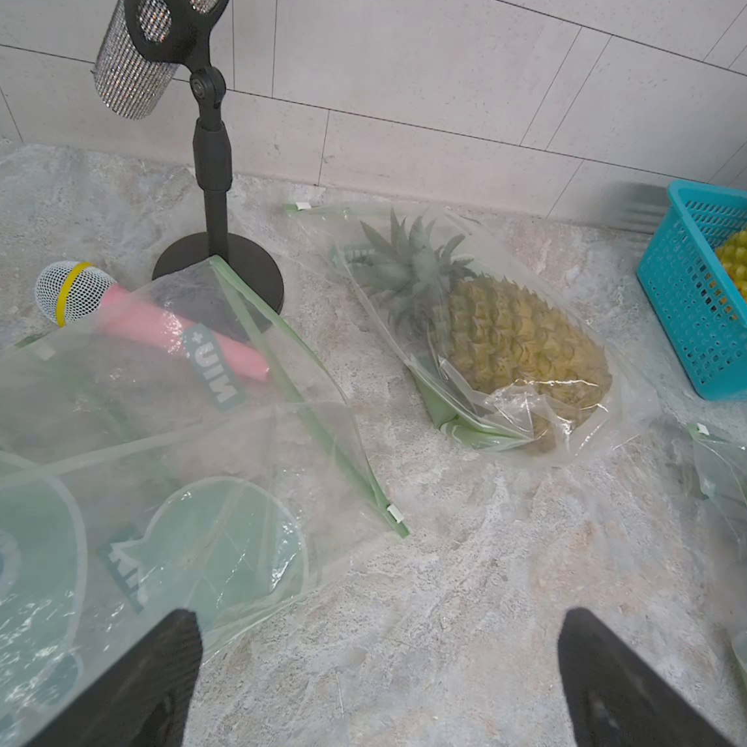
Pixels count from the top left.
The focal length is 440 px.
Suppose the pink microphone @ [77, 289] was accidentally set down in the green zip strip @ [360, 476]'s spot. To return it, should it go left or right in this view?
(1) left
(2) right
=> (1) left
Scanning the image right to left, which of the green zip strip @ [360, 476] or the pink microphone @ [77, 289] would the arm reach last?
(1) the green zip strip
(2) the pink microphone
=> (2) the pink microphone
